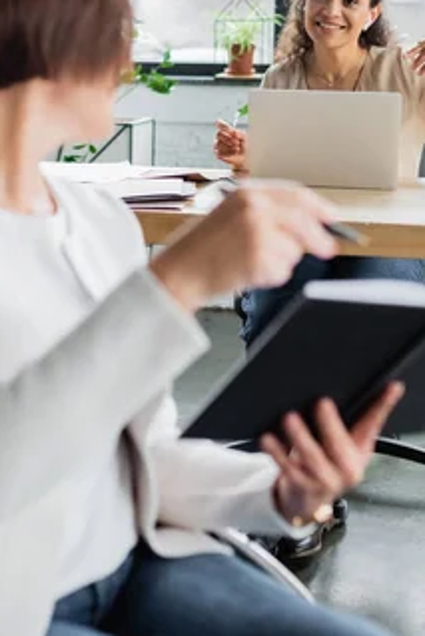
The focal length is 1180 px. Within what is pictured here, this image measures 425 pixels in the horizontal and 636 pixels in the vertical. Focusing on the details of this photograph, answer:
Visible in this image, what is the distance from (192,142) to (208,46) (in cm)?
41

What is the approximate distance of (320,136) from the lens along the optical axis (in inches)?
87.5

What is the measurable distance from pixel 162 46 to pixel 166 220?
277 centimetres

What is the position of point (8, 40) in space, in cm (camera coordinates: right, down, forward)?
(-16, -22, 93)

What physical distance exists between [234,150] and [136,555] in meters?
1.50

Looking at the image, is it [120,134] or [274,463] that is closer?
[274,463]

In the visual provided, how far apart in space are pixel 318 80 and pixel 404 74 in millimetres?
208

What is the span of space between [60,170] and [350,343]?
1827mm

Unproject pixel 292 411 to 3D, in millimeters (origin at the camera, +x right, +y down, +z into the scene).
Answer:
(66, 77, 990)

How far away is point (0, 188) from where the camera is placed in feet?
3.34

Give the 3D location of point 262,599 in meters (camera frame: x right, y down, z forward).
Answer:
(0.04, 0.25, 1.09)

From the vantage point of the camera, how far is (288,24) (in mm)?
2993

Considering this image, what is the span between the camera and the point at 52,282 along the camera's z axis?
101 cm

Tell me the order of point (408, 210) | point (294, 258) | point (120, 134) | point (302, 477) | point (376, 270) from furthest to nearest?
1. point (120, 134)
2. point (376, 270)
3. point (408, 210)
4. point (302, 477)
5. point (294, 258)

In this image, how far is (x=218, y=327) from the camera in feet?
14.4

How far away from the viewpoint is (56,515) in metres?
0.92

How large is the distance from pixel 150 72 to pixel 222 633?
11.6ft

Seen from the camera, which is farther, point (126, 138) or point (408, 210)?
point (126, 138)

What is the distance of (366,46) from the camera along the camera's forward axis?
2958 mm

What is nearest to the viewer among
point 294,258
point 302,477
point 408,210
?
point 294,258

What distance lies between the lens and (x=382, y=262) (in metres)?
2.61

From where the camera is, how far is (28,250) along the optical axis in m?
1.00
